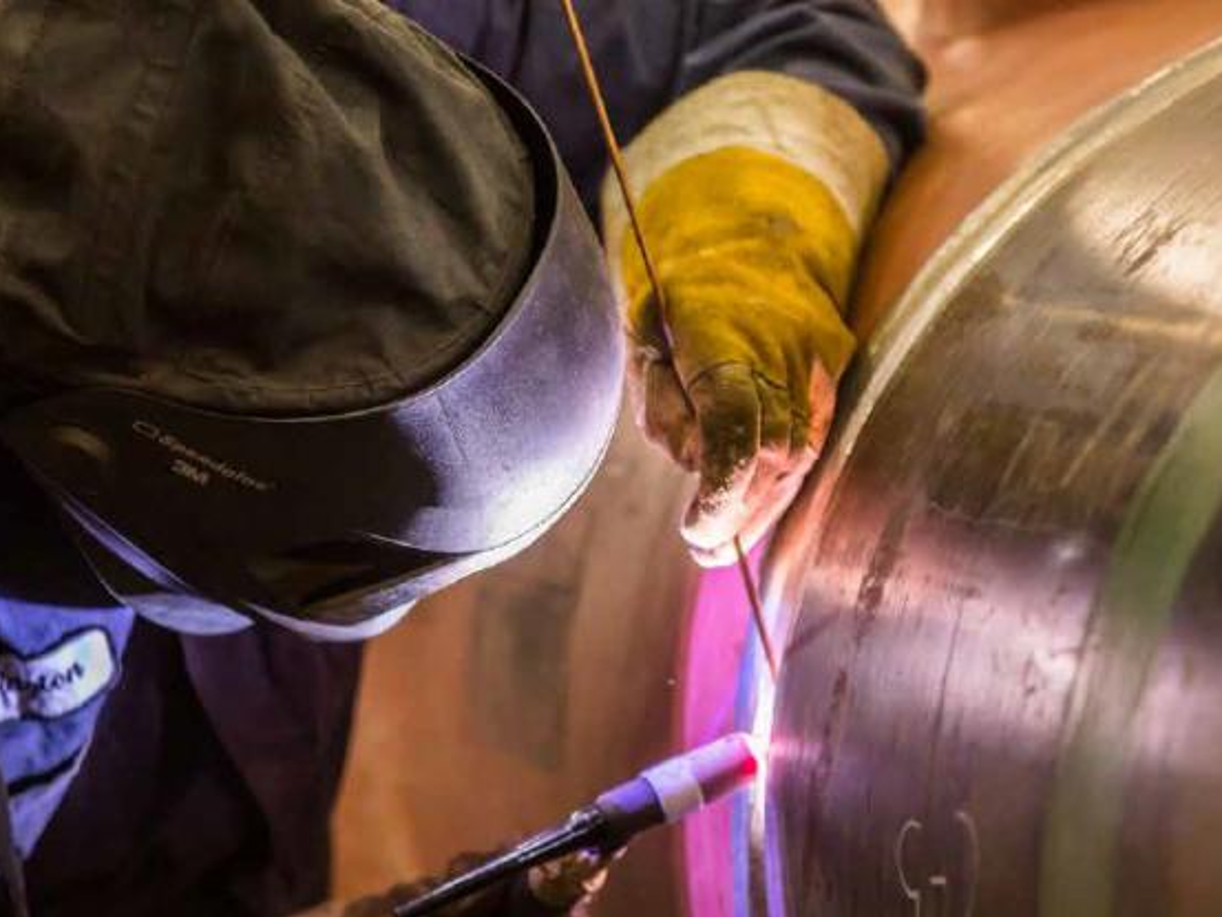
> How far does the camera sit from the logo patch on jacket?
The logo patch on jacket sits about 1.51 meters away.
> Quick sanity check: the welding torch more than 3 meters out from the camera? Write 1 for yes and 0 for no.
0
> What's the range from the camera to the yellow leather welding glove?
The camera is 1.28 meters from the yellow leather welding glove.
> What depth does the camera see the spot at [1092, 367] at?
Close to 1.08 meters.
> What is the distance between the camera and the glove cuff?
It's roughly 1.40 meters from the lens.
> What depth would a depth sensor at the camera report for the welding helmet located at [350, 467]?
About 1.24 meters.
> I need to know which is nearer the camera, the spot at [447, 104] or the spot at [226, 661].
That would be the spot at [447, 104].
